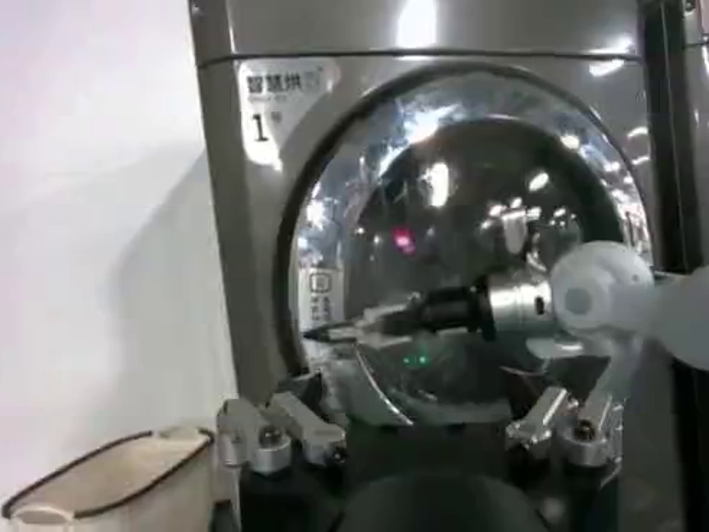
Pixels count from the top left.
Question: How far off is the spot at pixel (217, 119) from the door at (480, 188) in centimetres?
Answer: 34.3 centimeters.

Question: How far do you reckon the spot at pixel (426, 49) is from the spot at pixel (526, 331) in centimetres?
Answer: 38.4 centimeters.

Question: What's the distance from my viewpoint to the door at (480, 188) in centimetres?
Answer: 63.4 centimeters.

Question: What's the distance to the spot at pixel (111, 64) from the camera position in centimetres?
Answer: 126.5 centimeters.

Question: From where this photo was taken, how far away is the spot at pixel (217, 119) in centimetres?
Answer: 57.3 centimeters.

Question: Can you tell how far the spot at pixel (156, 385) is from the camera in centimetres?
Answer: 128.8 centimeters.

